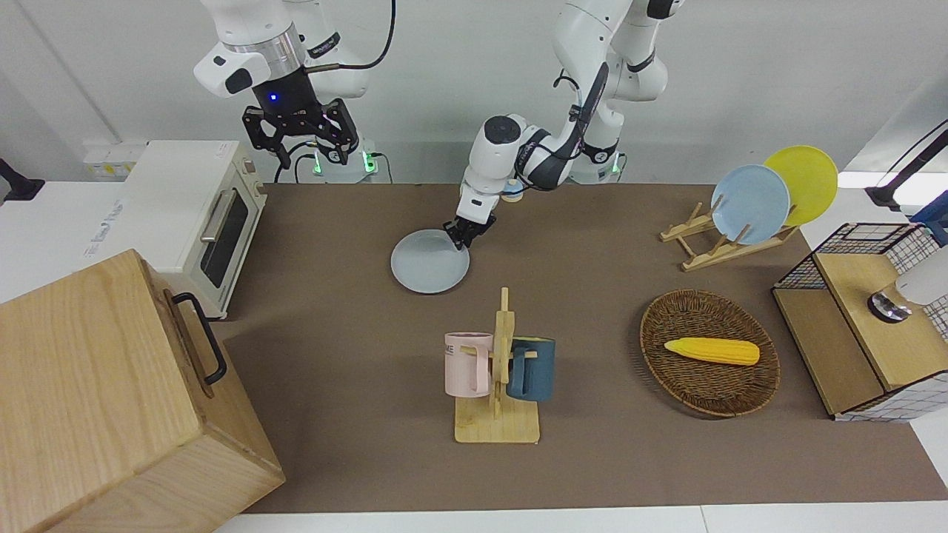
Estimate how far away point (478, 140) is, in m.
0.843
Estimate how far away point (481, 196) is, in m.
0.918
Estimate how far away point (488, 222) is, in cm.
106.7
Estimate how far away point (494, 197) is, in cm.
92.5
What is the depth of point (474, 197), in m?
0.918
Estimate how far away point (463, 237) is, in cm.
104.9
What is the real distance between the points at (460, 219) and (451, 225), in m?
0.027
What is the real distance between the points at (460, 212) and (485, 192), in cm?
6.5
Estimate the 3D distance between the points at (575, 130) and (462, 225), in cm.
31.6
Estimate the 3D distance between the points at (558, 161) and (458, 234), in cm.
30.5
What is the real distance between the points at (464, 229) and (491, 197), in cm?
14.1
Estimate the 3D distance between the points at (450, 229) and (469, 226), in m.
0.045
